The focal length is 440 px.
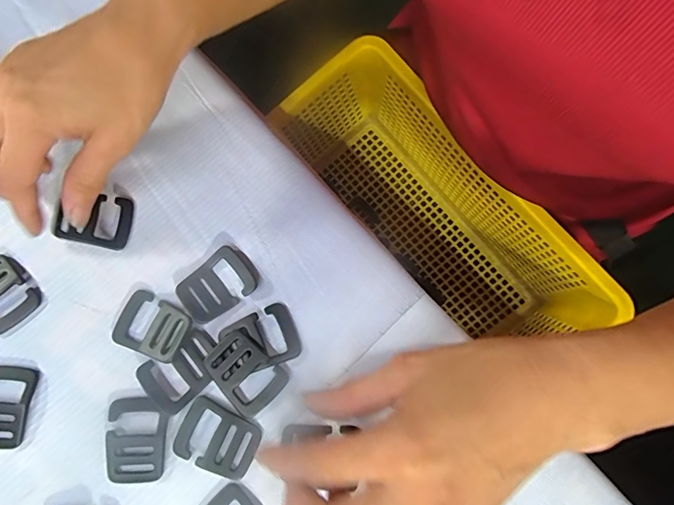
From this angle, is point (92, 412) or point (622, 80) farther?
point (92, 412)

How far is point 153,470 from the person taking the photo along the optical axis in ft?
0.75

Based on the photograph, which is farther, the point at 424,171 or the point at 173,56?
the point at 424,171

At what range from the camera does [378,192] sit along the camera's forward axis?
1.497ft

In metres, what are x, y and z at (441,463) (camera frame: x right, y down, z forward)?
(0.038, 0.078, 0.166)

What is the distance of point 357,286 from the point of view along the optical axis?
0.861ft

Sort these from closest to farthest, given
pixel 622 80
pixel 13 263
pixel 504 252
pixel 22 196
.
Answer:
1. pixel 622 80
2. pixel 22 196
3. pixel 13 263
4. pixel 504 252

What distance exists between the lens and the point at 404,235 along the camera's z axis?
45.0 cm

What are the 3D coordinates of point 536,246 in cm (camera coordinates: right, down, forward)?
(15.9, -0.5, 36.5)

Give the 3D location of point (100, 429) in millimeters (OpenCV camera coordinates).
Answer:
(-131, 98, 234)

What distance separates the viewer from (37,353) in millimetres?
241

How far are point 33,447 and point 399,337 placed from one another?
0.21 metres

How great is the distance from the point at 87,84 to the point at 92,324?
0.439ft

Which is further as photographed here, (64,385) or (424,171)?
(424,171)

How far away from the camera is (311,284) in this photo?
261 mm

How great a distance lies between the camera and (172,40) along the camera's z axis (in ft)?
0.71

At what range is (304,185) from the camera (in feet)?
0.91

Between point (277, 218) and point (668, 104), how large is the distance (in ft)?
0.63

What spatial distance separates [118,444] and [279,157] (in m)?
0.19

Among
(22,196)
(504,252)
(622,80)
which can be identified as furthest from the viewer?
(504,252)

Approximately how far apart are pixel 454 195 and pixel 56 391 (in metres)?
0.35

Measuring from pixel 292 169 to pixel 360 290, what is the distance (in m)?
0.09

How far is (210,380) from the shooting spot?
243mm
